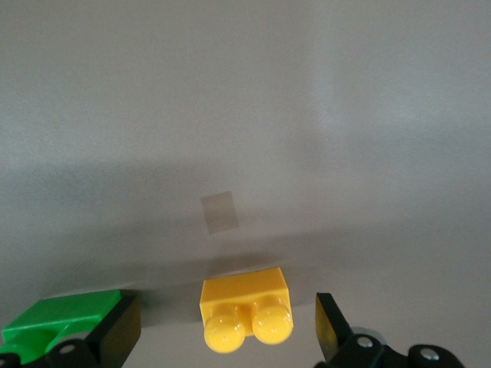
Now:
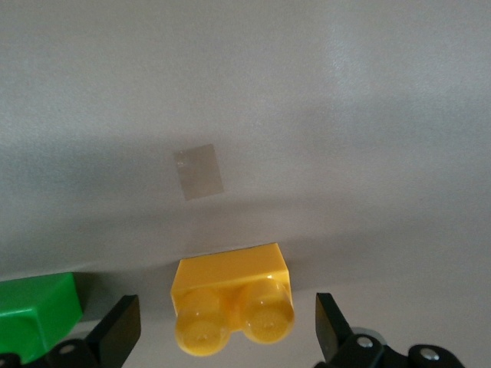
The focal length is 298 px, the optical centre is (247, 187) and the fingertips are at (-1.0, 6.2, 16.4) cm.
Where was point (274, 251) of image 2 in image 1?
[277, 273]
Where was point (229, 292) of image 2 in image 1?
[243, 305]
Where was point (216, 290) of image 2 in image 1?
[233, 304]
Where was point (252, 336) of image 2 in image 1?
[262, 339]
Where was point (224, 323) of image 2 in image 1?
[240, 329]
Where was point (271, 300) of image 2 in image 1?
[275, 311]
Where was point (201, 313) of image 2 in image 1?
[222, 321]
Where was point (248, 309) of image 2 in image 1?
[257, 318]
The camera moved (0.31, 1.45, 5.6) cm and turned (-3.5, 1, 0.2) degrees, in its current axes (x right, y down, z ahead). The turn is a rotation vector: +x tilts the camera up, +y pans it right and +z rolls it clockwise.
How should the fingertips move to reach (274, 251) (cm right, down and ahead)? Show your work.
Same point in image 1: (277, 273)
Lens distortion: small
With the camera's turn undone = (277, 273) rotated by (3.5, -1, -0.2) degrees = (272, 253)
Parallax in x = 272 - 274 = -2 px, too small to triangulate
Depth by eye ~ 18.5 cm
Right of the camera = (x - centre x) * depth / focal length = (274 - 247) * 18.5 / 298 = 1.7 cm
Down from the camera = (y - centre y) * depth / focal length = (251 - 187) * 18.5 / 298 = 4.0 cm
From the fingertips = (right, down, depth) - fingertips = (1.7, 4.0, 18.5) - (-1.0, 6.2, 16.4) = (2.7, -2.2, 2.1) cm
Would closing now pinch that exact spot? no
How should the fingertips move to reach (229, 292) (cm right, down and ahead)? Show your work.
Same point in image 1: (243, 305)
Lens distortion: small
With the camera's turn undone = (243, 305) rotated by (3.5, -1, -0.2) degrees = (238, 284)
Parallax in x = 238 - 229 = 9 px, too small to triangulate
Depth by eye ~ 16.0 cm
Right of the camera = (x - centre x) * depth / focal length = (229 - 247) * 16.0 / 298 = -1.0 cm
Down from the camera = (y - centre y) * depth / focal length = (292 - 187) * 16.0 / 298 = 5.6 cm
From the fingertips = (right, down, depth) - fingertips = (-1.0, 5.6, 16.0) - (-1.0, 6.2, 16.4) = (0.0, -0.6, -0.4) cm
Would closing now pinch that exact spot? yes
